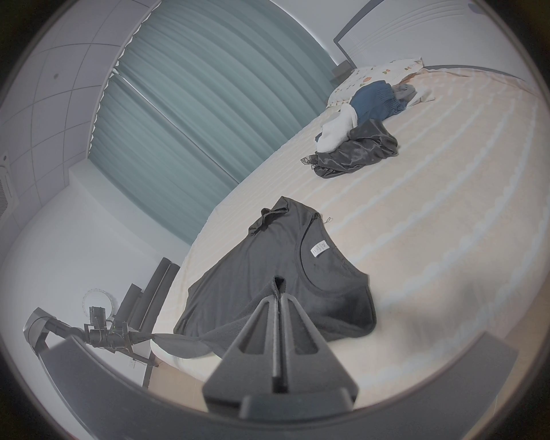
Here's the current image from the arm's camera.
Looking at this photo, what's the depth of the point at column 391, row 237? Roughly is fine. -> 7 in
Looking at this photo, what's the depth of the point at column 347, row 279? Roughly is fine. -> 7 in
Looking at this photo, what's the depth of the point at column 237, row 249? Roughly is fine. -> 19 in
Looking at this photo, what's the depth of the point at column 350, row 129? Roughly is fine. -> 13 in
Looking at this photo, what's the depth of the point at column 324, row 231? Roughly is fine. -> 11 in
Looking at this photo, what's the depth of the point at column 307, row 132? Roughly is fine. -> 36 in
